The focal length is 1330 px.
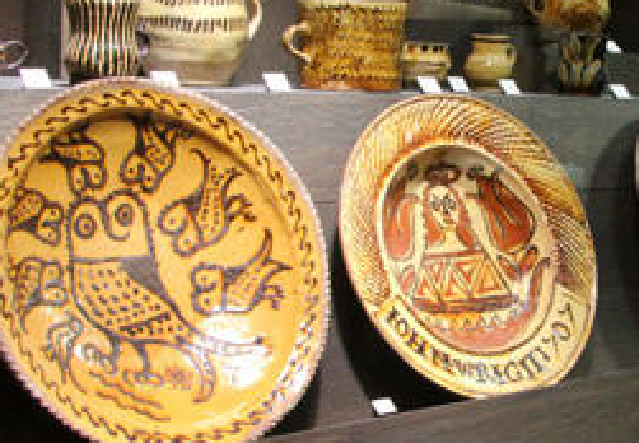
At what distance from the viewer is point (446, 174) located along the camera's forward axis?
2.12m

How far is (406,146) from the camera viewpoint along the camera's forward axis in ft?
6.76

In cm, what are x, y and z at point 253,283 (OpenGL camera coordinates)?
(-9, -9, -185)

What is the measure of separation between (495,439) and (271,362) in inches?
13.2

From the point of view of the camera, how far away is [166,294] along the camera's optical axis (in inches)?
70.9

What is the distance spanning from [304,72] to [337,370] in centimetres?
50

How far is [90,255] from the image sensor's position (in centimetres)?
175

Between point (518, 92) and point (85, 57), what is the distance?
799 millimetres

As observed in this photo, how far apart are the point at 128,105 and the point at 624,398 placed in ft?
2.83

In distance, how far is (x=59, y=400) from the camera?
1.62 meters

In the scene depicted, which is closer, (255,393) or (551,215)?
(255,393)

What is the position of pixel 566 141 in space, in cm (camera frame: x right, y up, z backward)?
(43, 14, -228)

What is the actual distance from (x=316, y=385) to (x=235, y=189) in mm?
299

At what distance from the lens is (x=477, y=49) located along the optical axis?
233cm

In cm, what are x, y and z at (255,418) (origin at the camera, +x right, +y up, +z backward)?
(-8, -25, -172)

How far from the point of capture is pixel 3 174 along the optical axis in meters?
1.65

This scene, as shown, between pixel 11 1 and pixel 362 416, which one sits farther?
pixel 11 1

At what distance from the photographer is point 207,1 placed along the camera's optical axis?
1.91 m

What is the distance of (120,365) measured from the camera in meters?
1.72

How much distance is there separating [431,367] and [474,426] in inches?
5.0

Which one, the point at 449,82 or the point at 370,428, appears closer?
the point at 370,428
